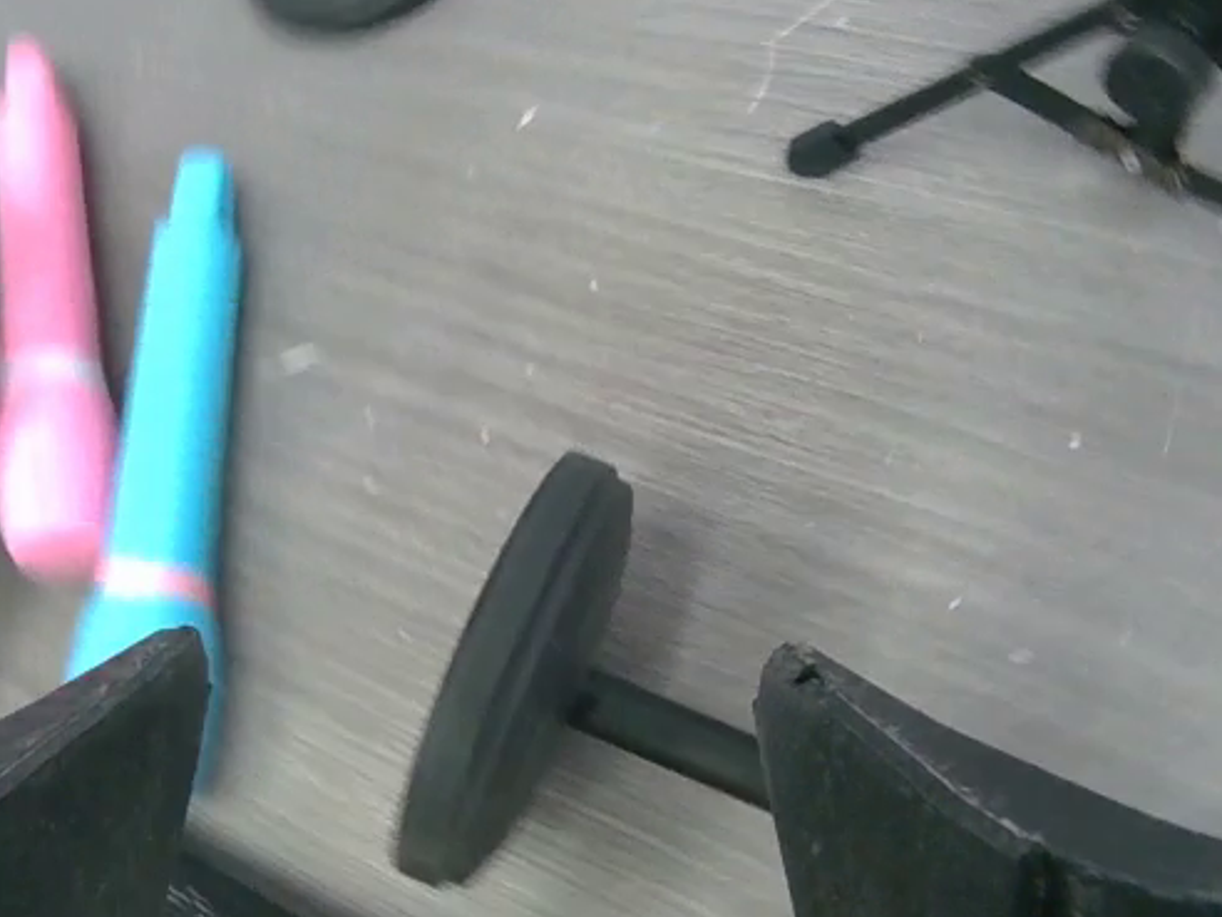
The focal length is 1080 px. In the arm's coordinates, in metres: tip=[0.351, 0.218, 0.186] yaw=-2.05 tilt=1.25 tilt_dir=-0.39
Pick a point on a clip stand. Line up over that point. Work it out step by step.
Clip stand: pixel (1203, 11)
Spot straight below the gripper: (629, 807)
Gap right in the image ~ 0.147 m
Gap up in the image ~ 0.157 m
Image right, in the arm's axes = (cos(yaw), sin(yaw)) = (cos(-2.05), sin(-2.05)) = (-0.461, -0.887)
Image up, in the arm's axes = (-sin(yaw), cos(yaw)) = (0.887, -0.461)
Move = gap right * image right + gap up * image up = 0.147 * (-0.461, -0.887) + 0.157 * (0.887, -0.461) = (0.071, -0.203) m
New position = tip + move = (0.351, 0.218) + (0.071, -0.203) = (0.422, 0.015) m
Distance to move = sqrt(0.071**2 + (-0.203)**2) = 0.215 m
Already lined up (within 0.02 m)? 0.215 >= 0.02, so no
